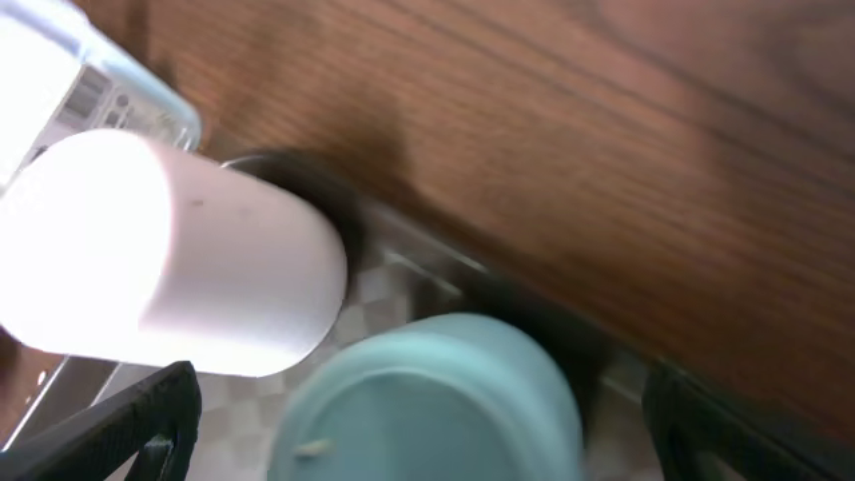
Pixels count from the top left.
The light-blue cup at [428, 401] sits 19 mm from the gripper's fingertips.
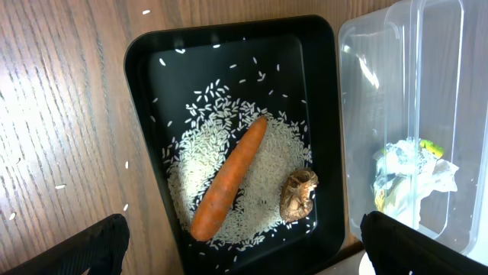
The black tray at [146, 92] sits 160 mm from the gripper's fingertips.
